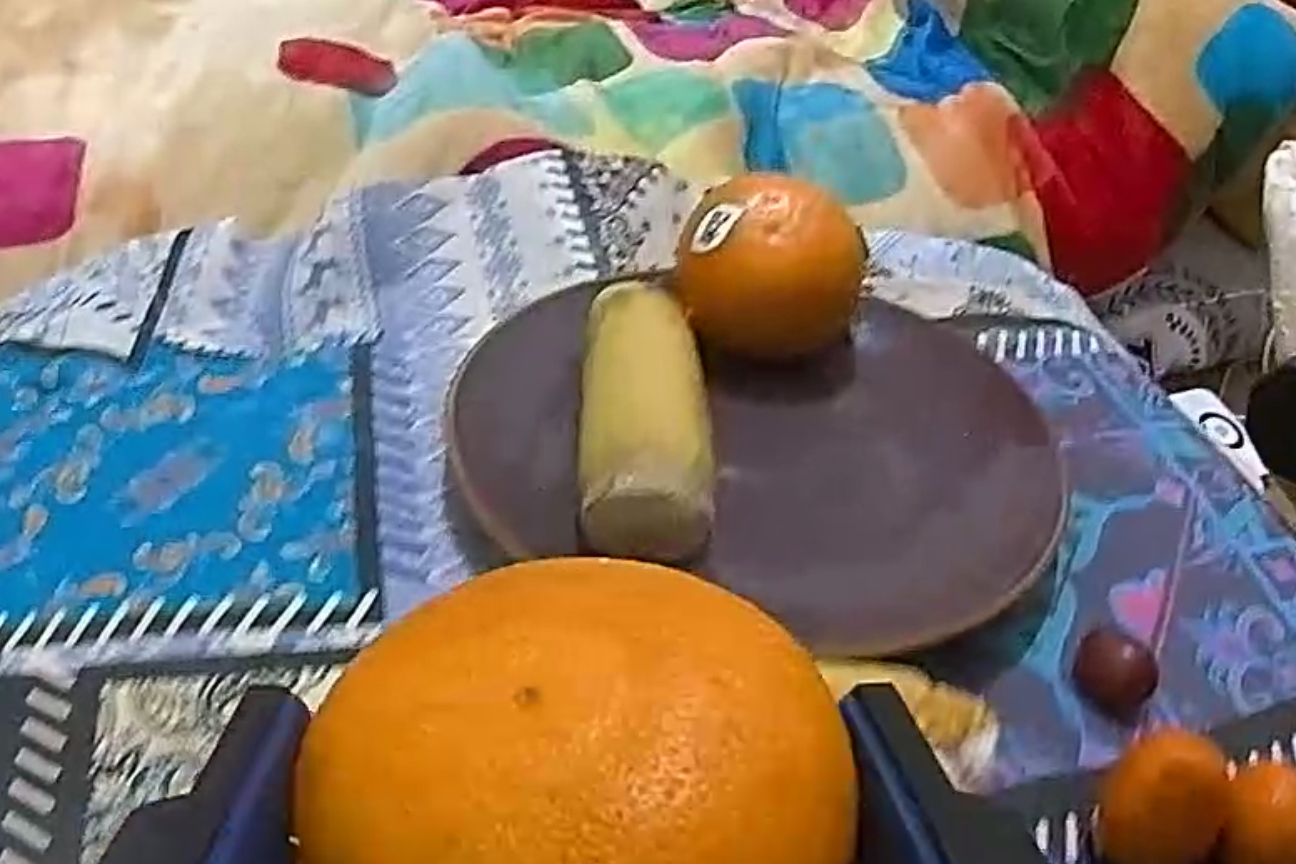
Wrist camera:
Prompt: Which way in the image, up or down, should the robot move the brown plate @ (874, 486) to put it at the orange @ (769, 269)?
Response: Up

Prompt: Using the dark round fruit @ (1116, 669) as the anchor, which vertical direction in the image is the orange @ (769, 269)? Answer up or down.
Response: Up

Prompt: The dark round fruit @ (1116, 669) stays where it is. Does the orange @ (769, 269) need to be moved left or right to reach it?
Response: Right

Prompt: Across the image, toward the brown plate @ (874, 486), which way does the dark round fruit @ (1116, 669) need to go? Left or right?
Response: Left

